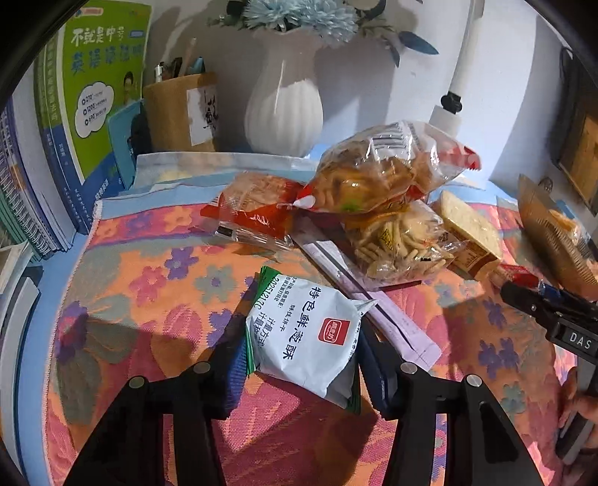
please estimate depth for the red bread pack at (x=257, y=209)
[centimeters]
Answer: 13.9
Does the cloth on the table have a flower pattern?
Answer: Yes, the colourful cloth is covered in flowers.
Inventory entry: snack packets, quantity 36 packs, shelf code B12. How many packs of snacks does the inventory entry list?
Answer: The entry lists 36 packs.
Estimate the camera's range to the spot at (x=385, y=176). [centimeters]
Answer: 11.2
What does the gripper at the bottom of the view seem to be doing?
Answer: Gripping a packaged snack
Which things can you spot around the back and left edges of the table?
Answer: Books, pen holder, vase with flowers
How far is the white vase at (x=283, y=112) from me, looking through this camera? [centimeters]
Answer: 19.3
